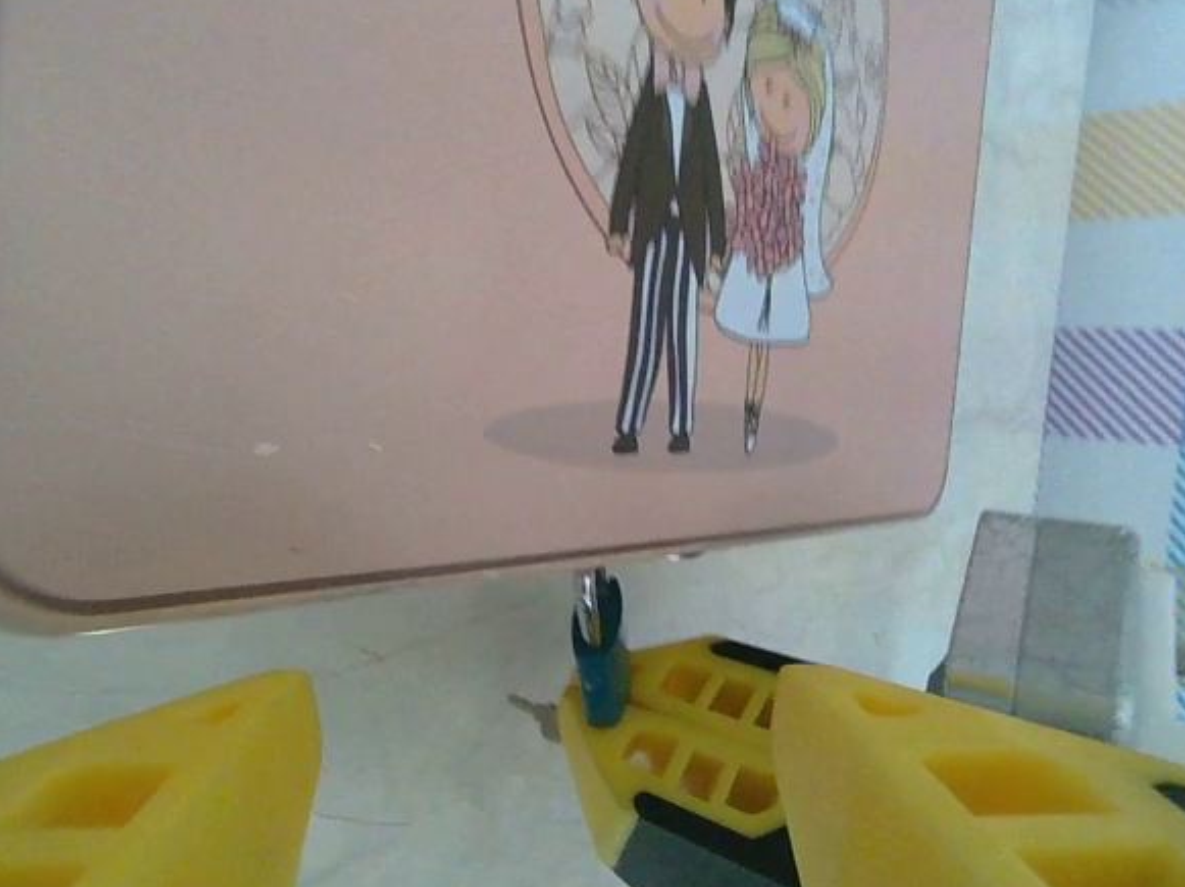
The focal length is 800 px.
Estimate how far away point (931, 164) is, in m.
0.20
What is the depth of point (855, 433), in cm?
18.9
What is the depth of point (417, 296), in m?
0.10
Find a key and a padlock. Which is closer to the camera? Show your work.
Key: pixel (537, 712), depth ≈ 24.7 cm
Padlock: pixel (600, 661), depth ≈ 18.4 cm
Comparison: 18.4 < 24.7
Closer: padlock
